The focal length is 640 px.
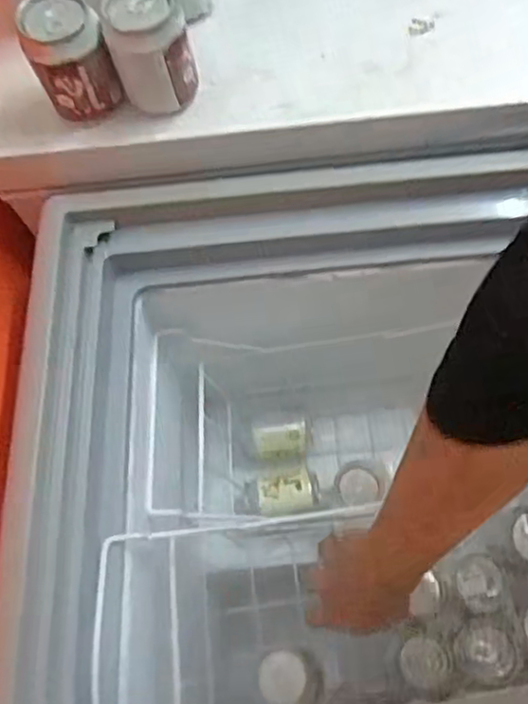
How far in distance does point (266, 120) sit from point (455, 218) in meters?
0.189

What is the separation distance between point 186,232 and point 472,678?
50.6 centimetres

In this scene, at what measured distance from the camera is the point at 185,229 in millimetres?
576

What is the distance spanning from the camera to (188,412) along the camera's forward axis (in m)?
0.807

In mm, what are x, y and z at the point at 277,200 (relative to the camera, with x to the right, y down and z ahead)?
(12, -134, 558)

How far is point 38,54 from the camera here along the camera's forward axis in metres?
0.481

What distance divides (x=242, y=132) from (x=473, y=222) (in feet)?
0.726

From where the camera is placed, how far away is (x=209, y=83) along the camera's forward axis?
551mm

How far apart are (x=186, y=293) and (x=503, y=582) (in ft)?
1.426

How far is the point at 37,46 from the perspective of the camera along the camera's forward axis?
0.478 metres

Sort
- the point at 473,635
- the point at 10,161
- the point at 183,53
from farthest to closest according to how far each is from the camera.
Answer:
the point at 473,635
the point at 10,161
the point at 183,53

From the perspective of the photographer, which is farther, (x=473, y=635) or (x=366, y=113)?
(x=473, y=635)

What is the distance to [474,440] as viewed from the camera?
392 millimetres

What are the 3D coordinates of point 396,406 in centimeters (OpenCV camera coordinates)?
(18.6, 7.6, 90.0)

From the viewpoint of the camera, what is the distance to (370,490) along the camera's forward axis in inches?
29.53

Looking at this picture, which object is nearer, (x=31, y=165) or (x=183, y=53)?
(x=183, y=53)

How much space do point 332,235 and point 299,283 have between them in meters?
0.058

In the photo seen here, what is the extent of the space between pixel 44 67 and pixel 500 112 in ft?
1.238

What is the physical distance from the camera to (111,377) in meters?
0.633

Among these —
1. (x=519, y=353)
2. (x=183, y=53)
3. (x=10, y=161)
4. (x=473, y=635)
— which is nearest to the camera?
(x=519, y=353)

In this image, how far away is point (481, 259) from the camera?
587 mm

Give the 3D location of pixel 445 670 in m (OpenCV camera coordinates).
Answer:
(0.177, 0.309, 0.640)

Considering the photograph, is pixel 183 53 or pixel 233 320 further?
pixel 233 320
